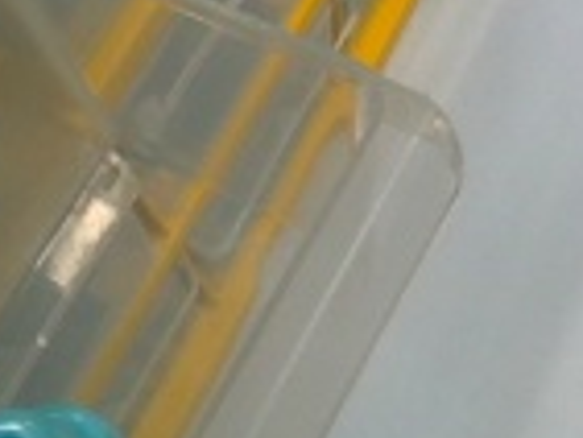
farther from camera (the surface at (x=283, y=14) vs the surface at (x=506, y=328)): the surface at (x=506, y=328)
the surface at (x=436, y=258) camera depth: 41 cm
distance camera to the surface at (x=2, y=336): 20 cm
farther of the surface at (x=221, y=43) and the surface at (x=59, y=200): the surface at (x=59, y=200)
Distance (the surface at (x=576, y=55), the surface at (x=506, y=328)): 14 cm
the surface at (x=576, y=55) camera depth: 44 cm
